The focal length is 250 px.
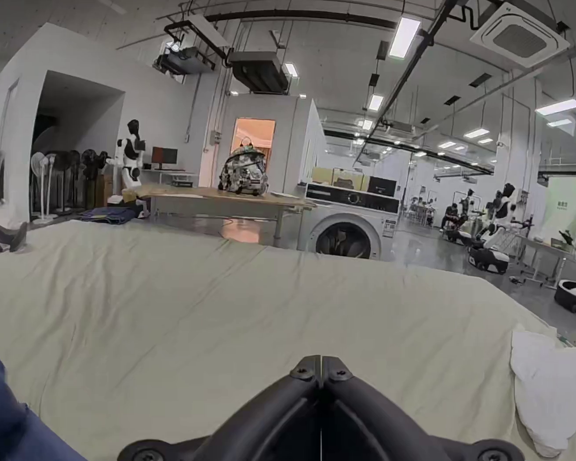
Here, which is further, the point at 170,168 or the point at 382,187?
the point at 382,187

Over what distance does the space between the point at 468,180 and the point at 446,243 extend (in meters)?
2.60

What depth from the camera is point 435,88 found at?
22.321 ft

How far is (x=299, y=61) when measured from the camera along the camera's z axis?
7164 millimetres

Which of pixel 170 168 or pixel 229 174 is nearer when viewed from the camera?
pixel 229 174

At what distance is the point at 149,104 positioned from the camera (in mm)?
4694

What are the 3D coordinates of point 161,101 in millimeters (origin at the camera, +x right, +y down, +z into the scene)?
(-3064, -3042, 5014)

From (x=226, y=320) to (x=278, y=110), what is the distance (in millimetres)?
6660

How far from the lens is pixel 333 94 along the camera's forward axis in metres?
7.95

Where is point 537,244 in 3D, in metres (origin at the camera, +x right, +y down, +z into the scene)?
(4.263, 0.147, 2.820)

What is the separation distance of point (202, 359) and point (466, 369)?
47.3 centimetres

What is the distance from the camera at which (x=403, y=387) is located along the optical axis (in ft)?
1.02

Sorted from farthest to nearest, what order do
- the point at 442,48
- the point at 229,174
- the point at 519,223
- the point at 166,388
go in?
1. the point at 442,48
2. the point at 519,223
3. the point at 229,174
4. the point at 166,388

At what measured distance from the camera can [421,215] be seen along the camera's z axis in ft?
22.64

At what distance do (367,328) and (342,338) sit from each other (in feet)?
0.24

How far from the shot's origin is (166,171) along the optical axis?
5204 millimetres

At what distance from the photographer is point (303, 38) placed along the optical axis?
19.271 feet

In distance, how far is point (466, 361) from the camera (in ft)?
1.17

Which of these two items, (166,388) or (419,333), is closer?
(166,388)

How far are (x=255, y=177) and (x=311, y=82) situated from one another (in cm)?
829.4

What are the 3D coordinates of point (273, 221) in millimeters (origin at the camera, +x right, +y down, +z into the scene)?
(-95, -61, 1606)

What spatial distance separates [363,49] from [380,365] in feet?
26.70

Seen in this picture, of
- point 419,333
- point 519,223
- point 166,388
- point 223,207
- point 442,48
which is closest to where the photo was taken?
point 166,388
